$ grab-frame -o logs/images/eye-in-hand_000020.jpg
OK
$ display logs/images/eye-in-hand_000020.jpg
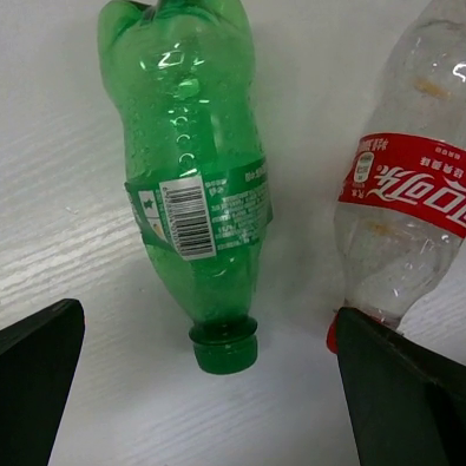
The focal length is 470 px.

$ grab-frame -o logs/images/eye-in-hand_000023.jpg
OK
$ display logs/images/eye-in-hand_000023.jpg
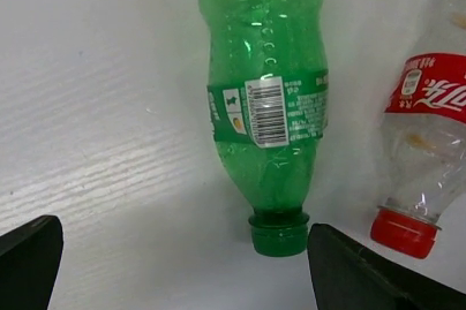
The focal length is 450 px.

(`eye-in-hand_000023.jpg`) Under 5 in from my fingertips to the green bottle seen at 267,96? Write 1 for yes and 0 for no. 1
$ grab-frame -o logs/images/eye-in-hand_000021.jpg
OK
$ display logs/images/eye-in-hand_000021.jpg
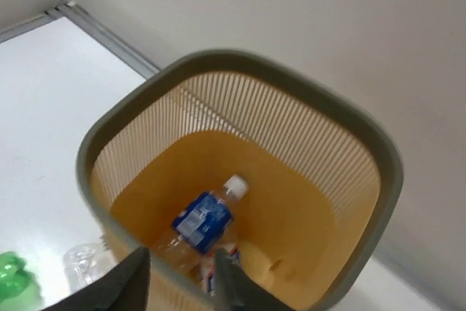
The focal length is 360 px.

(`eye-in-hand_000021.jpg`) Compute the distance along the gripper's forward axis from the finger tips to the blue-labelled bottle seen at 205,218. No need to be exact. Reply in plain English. Only counting the approach direction, the blue-labelled bottle seen at 205,218 is forward of the fingertip plane by 8 in.
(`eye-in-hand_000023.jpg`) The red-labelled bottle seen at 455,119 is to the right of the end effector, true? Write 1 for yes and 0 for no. 1
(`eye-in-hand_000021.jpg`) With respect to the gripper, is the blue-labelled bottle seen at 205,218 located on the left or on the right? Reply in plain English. To bring the tool in line with the blue-labelled bottle seen at 205,218, nudge it right.
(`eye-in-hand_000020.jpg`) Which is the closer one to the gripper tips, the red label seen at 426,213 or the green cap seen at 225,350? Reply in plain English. Between the red label seen at 426,213 and the green cap seen at 225,350, my fingertips are closest to the green cap.
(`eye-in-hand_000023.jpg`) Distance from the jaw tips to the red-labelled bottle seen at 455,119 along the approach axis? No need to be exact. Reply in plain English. Along where the gripper points, the separation between its tips and the red-labelled bottle seen at 455,119 is 3 in.
